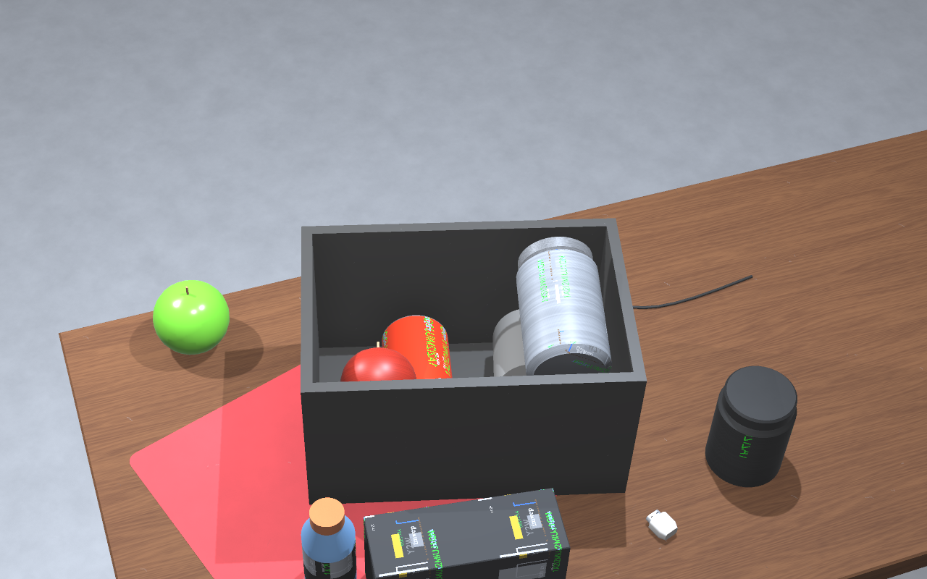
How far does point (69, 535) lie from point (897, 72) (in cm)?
179.6

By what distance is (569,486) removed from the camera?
1.43 metres

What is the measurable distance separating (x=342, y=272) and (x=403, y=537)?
29.5cm

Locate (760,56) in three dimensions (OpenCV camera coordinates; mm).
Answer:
(586, -459, 2974)

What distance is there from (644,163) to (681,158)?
71 millimetres

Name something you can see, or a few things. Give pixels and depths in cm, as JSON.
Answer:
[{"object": "bottle", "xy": [329, 542], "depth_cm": 129.0}, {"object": "plug", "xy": [662, 525], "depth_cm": 140.0}]

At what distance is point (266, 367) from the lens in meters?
1.53

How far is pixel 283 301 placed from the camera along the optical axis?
158.9cm

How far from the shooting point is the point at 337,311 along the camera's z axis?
59.22 inches

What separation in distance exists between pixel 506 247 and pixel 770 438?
12.06 inches

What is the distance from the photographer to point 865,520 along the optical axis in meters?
1.43

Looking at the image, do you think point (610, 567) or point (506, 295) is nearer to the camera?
point (610, 567)

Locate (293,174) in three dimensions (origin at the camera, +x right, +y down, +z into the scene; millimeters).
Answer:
(-304, -206, 2706)

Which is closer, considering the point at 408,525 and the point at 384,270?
the point at 408,525

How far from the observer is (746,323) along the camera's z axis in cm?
158.9

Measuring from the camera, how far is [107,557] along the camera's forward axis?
2161mm

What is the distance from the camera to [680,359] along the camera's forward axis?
155.3 cm

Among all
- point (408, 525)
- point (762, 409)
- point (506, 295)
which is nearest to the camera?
point (408, 525)
